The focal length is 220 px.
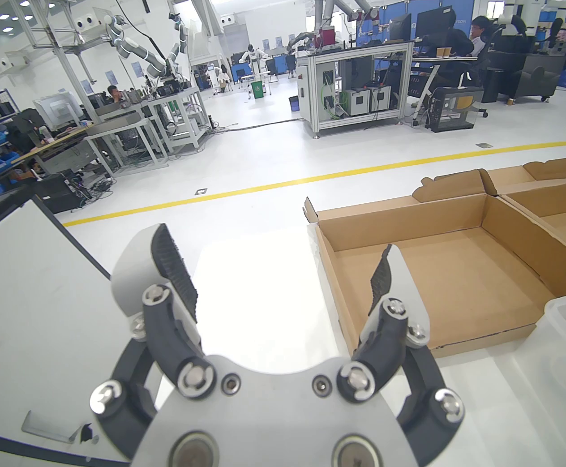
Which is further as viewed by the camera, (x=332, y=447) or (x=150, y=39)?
(x=150, y=39)

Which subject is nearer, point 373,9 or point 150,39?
point 373,9

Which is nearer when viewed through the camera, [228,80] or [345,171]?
[345,171]

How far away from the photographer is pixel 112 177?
3.03 metres

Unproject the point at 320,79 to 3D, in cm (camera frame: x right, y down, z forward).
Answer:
(45.9, -186.5, 255.9)

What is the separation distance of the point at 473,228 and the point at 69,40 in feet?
17.52

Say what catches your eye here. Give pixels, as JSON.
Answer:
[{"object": "bin", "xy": [552, 336]}]

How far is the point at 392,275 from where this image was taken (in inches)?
3.84

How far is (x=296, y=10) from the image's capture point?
4.38 meters

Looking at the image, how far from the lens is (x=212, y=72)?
19.424ft

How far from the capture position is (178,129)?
11.113 ft

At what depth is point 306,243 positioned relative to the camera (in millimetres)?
440

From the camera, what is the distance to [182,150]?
347.0 centimetres

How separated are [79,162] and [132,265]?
166.60 inches

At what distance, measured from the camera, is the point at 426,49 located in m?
2.47

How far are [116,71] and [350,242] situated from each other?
5260 mm

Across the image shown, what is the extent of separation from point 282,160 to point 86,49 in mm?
3833

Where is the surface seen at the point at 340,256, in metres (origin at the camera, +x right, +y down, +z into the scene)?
(0.105, 0.043, 0.395)
